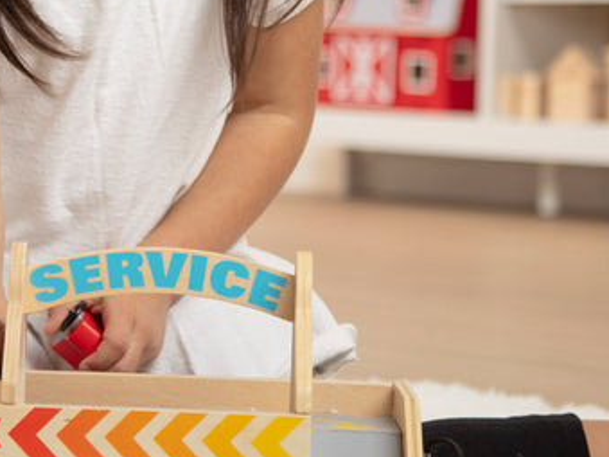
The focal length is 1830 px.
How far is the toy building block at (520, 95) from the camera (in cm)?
274.8
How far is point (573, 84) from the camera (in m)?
2.717
